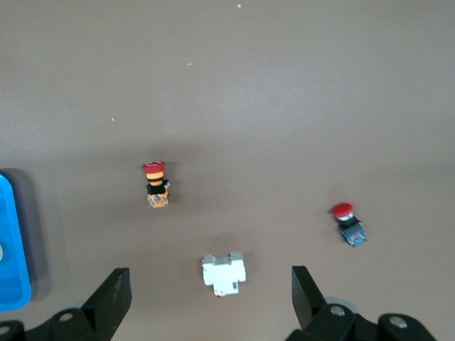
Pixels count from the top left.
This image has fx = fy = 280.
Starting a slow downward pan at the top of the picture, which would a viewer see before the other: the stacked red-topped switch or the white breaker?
the stacked red-topped switch
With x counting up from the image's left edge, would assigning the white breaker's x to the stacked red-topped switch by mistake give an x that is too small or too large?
too large
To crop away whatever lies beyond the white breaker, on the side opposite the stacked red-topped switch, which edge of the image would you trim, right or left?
right
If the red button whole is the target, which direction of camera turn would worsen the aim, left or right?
left
